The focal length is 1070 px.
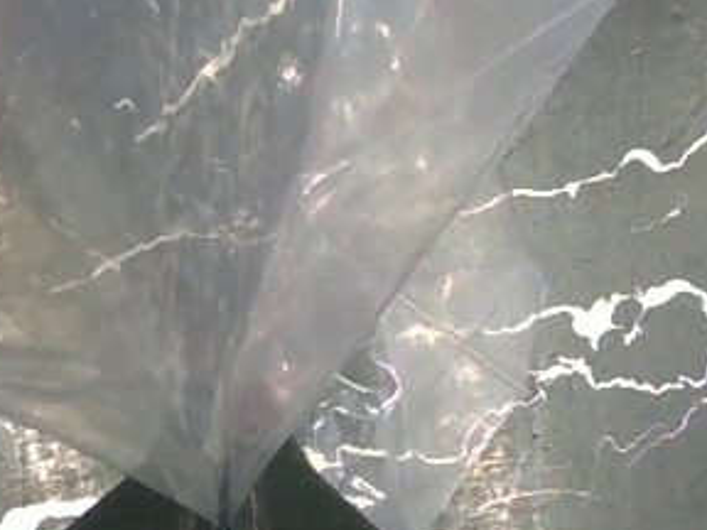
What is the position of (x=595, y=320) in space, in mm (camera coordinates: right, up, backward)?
(52, -12, -238)

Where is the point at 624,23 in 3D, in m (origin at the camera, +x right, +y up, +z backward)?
(0.057, 0.052, -0.236)

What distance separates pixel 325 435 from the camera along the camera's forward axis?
0.234 m

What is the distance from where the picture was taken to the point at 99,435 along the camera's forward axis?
22.8 centimetres

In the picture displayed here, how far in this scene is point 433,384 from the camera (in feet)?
0.773

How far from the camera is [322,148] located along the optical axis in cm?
22.6

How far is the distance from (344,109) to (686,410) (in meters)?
0.099

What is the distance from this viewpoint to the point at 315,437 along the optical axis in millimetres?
234

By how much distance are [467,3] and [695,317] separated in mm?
84

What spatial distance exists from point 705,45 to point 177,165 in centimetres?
11.6

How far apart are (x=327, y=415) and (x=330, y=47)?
0.259 feet

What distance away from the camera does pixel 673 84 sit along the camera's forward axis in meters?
0.237

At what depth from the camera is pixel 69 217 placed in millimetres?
223

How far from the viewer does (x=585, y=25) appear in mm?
235

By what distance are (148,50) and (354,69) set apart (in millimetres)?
44

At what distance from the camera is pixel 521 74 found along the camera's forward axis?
23.3 centimetres

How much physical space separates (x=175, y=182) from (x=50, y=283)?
0.035 m

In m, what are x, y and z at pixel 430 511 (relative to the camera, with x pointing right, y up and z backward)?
(0.016, -0.054, -0.237)
